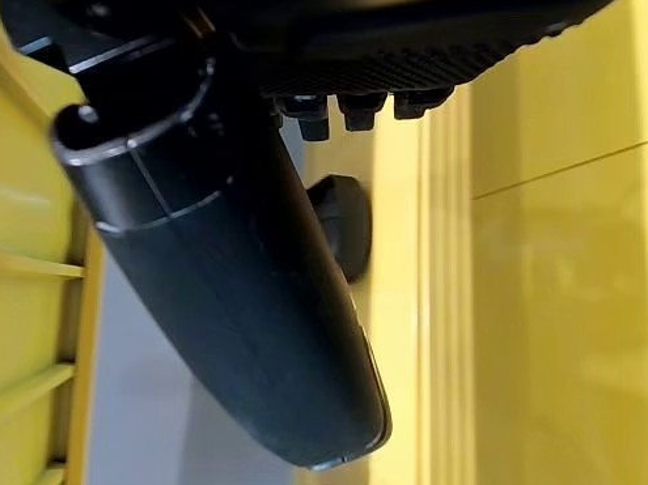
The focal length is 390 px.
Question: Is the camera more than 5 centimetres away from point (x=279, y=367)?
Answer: yep

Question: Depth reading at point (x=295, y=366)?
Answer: about 6.7 centimetres

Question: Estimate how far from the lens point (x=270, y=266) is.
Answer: about 6.1 centimetres

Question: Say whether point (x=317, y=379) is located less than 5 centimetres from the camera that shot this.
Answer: nope

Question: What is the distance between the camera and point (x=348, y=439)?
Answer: about 8.0 centimetres

